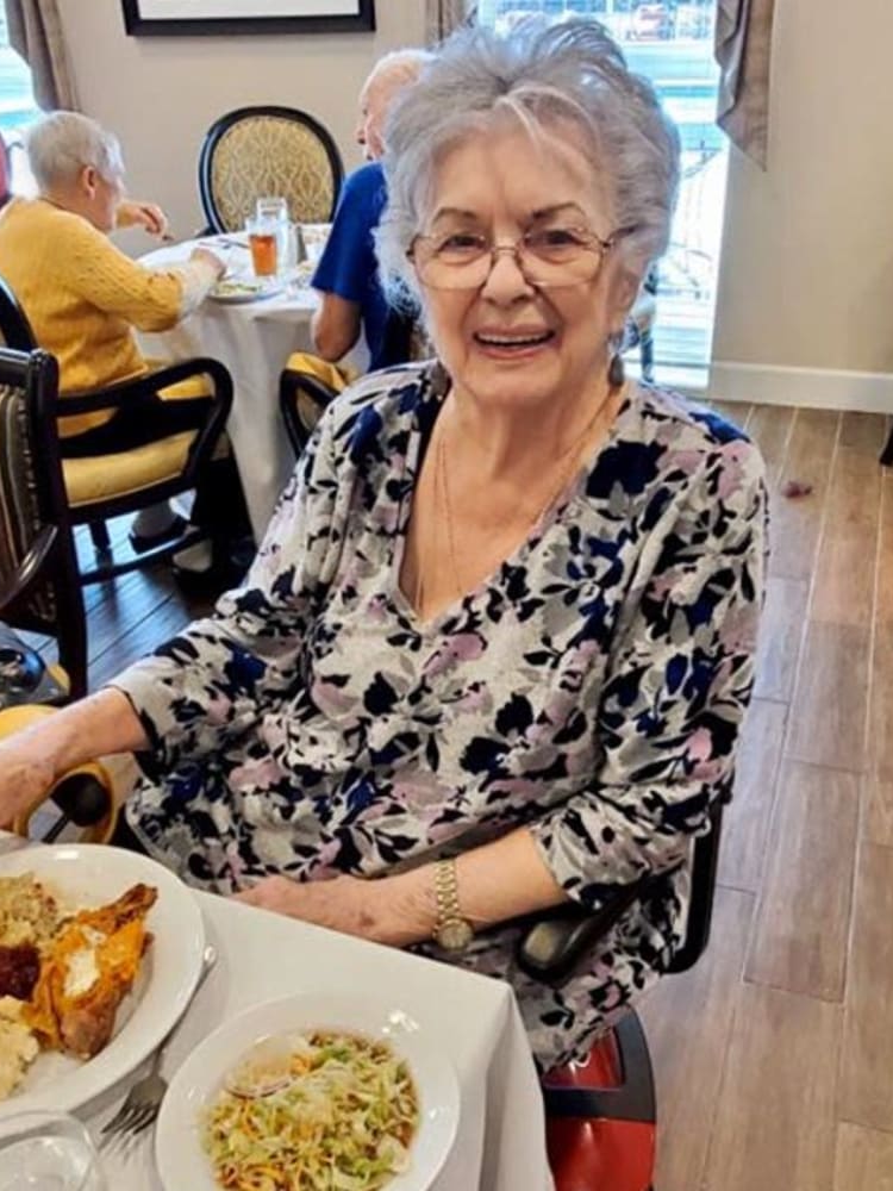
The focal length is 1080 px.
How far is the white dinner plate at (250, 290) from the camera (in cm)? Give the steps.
Endpoints: (212, 290), (279, 293)
True size ≈ 17.6 cm
Size in the image = sqrt((279 - 212)^2 + (293 - 290)^2) = 67 px
Depth = focal length * true size / size in the image = 1080 * 17.6 / 67 = 283.7 cm
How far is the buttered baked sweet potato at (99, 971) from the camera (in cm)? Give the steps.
Endpoints: (141, 883), (77, 1058)
True size ≈ 13.1 cm
Size in the image = sqrt((141 - 77)^2 + (1058 - 883)^2) = 186 px
Depth = focal length * true size / size in the image = 1080 * 13.1 / 186 = 76.1 cm
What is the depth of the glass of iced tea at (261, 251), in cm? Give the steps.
Endpoints: (261, 218), (264, 278)
True size ≈ 16.5 cm
Size in the image = sqrt((264 - 261)^2 + (278 - 218)^2) = 60 px
Depth = focal length * true size / size in the image = 1080 * 16.5 / 60 = 297.0 cm
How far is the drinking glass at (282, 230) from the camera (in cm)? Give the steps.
Endpoints: (268, 196), (287, 271)
True size ≈ 22.4 cm
Size in the image = sqrt((287 - 268)^2 + (271 - 196)^2) = 77 px
Depth = focal length * true size / size in the image = 1080 * 22.4 / 77 = 314.2 cm
